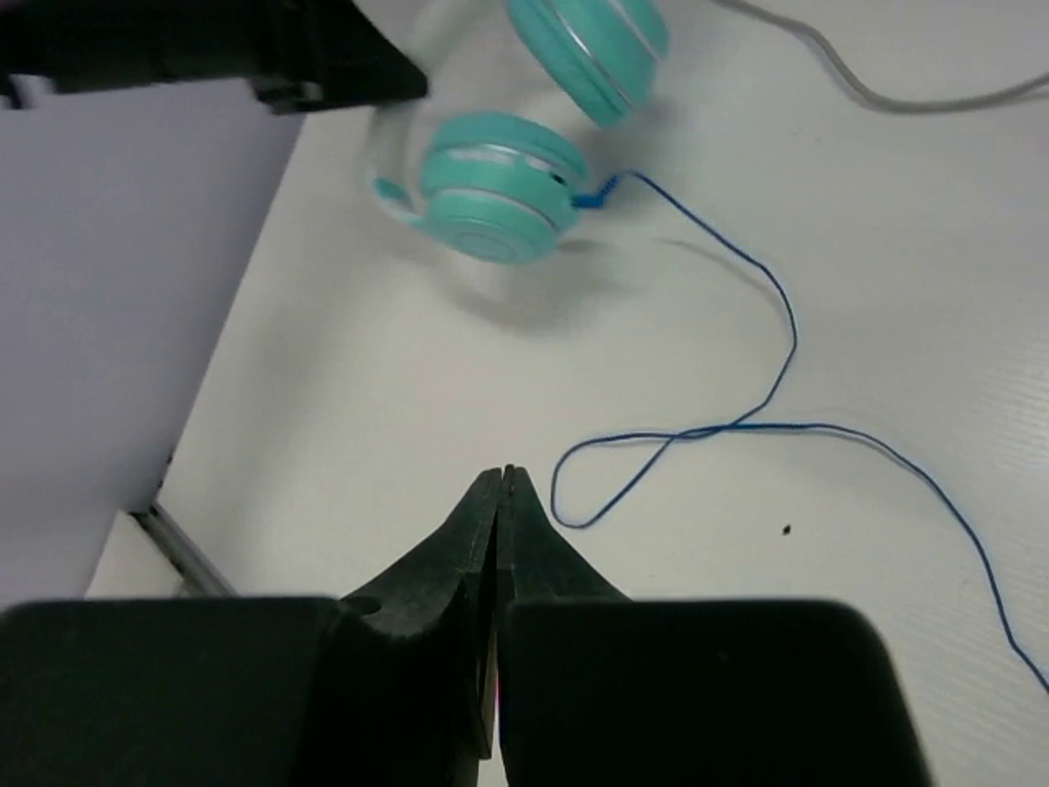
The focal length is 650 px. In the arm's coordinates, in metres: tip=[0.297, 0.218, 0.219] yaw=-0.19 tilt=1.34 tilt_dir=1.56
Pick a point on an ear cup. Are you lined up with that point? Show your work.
Ear cup: at (602, 48)
Spot straight below the gripper: (777, 571)
Error right in the image ≈ -0.011 m
Error up in the image ≈ 0.233 m
Image right, in the arm's axes = (cos(yaw), sin(yaw)) = (cos(-0.19), sin(-0.19)) = (0.982, -0.189)
Image up, in the arm's axes = (-sin(yaw), cos(yaw)) = (0.189, 0.982)
Move = error right × image right + error up × image up = -0.011 × (0.982, -0.189) + 0.233 × (0.189, 0.982) = (0.033, 0.231) m
Target = tip + move = (0.297, 0.218) + (0.033, 0.231) = (0.330, 0.449) m
Distance to move = √(0.033² + 0.231²) = 0.233 m
Lined up (within 0.02 m)? 0.233 ≥ 0.02, so no
